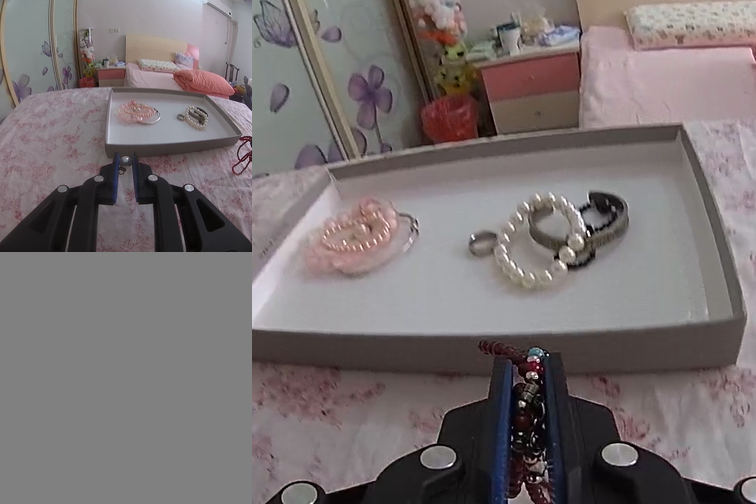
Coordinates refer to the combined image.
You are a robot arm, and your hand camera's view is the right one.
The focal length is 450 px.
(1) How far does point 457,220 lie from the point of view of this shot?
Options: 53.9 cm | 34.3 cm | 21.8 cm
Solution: 34.3 cm
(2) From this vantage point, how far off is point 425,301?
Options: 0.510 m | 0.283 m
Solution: 0.283 m
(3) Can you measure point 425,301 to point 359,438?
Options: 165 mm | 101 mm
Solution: 101 mm
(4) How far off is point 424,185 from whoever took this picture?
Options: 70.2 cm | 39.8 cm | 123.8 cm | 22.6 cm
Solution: 39.8 cm
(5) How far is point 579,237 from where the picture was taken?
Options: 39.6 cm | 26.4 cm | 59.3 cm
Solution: 26.4 cm
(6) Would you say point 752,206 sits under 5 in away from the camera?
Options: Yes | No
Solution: No
